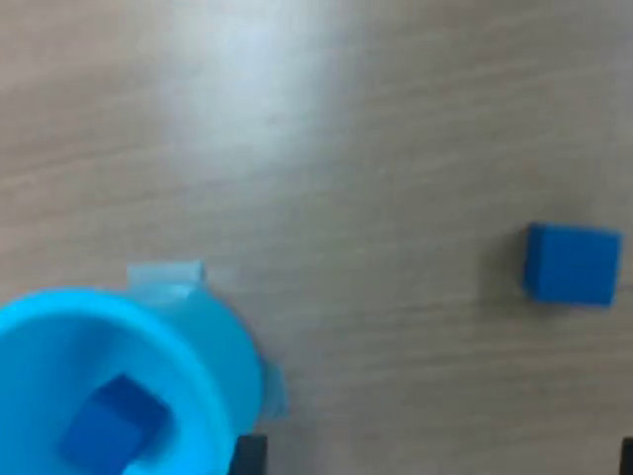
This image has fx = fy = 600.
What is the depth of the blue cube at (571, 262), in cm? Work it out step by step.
True size ≈ 2.6 cm
Opposite edges: (568, 303), (575, 227)
Size in the image = sqrt((575 - 568)^2 + (303 - 227)^2) = 76 px
Distance from the camera = focal length * true size / size in the image = 600 * 2.6 / 76 = 20.5 cm
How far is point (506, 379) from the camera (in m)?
0.24
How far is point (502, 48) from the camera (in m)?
0.23
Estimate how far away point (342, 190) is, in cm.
24.3
